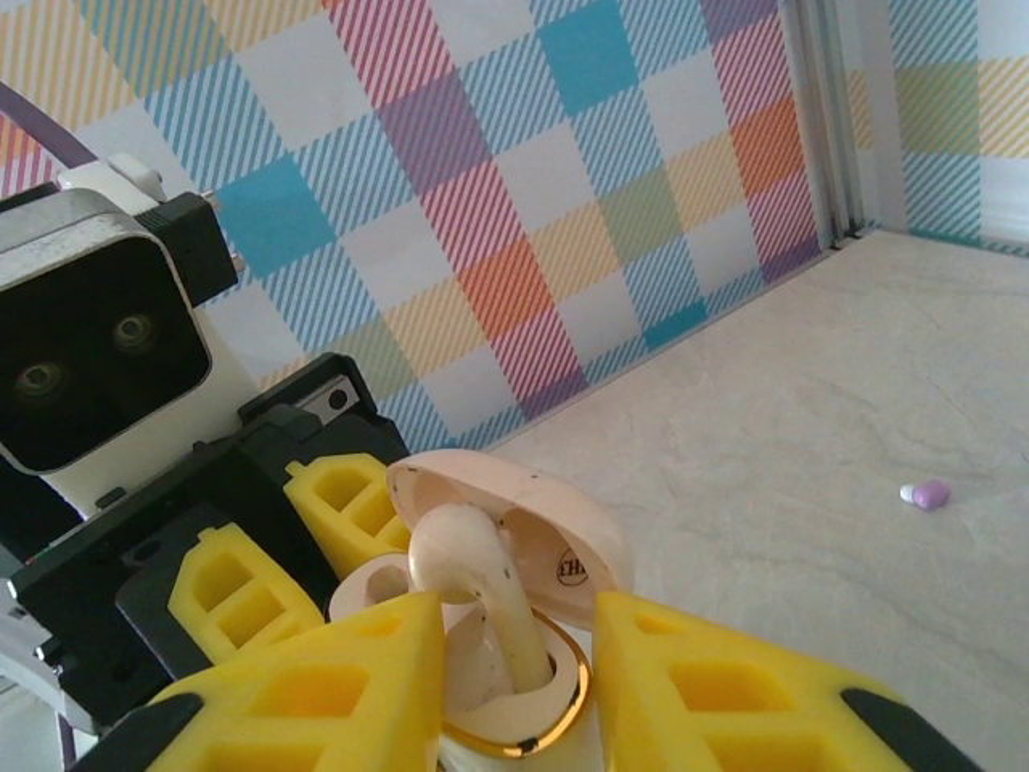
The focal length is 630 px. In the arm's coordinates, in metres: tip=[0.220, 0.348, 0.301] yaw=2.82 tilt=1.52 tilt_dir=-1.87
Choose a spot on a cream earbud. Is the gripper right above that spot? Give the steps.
Cream earbud: at (467, 563)
Going straight down, the gripper lands at: (517, 626)
Gap right in the picture: about -0.003 m
Gap up in the picture: about 0.002 m
Picture right, in the arm's axes = (cos(yaw), sin(yaw)) = (cos(2.82), sin(2.82)) = (-0.949, 0.316)
Picture up, in the arm's axes = (-sin(yaw), cos(yaw)) = (-0.316, -0.949)
Move = gap right * picture right + gap up * picture up = -0.003 * (-0.949, 0.316) + 0.002 * (-0.316, -0.949) = (0.002, -0.003) m
Goal = tip + move = (0.220, 0.348) + (0.002, -0.003) = (0.222, 0.345) m
Distance to move = sqrt(0.002^2 + (-0.003)^2) = 0.004 m
Lined up (within 0.02 m)? 0.004 < 0.02, so yes
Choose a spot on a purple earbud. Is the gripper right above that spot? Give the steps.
Purple earbud: at (925, 494)
Going straight down, the gripper lands at: (517, 626)
Gap right in the picture: about 0.178 m
Gap up in the picture: about 0.254 m
Picture right, in the arm's axes = (cos(yaw), sin(yaw)) = (cos(2.82), sin(2.82)) = (-0.949, 0.316)
Picture up, in the arm's axes = (-sin(yaw), cos(yaw)) = (-0.316, -0.949)
Move = gap right * picture right + gap up * picture up = 0.178 * (-0.949, 0.316) + 0.254 * (-0.316, -0.949) = (-0.249, -0.185) m
Goal = tip + move = (0.220, 0.348) + (-0.249, -0.185) = (-0.029, 0.163) m
Distance to move = sqrt((-0.249)^2 + (-0.185)^2) = 0.310 m
Lined up (within 0.02 m)? 0.310 >= 0.02, so no
